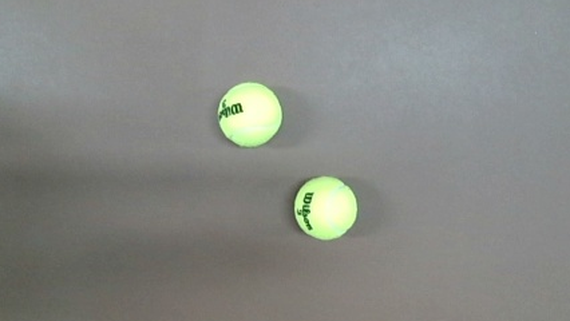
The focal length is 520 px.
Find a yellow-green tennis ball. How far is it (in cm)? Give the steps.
Location: (250, 110)
Edge pixels: (217, 115), (281, 115)
Size in pixels = 281 - 217 = 64 px
Physical size ≈ 6.7 cm
Depth = focal length · physical size / size in pixels = 520 · 6.7 / 64 = 54.4 cm
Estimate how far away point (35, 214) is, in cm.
61.5
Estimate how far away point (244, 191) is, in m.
0.603
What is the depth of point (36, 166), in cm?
60.8
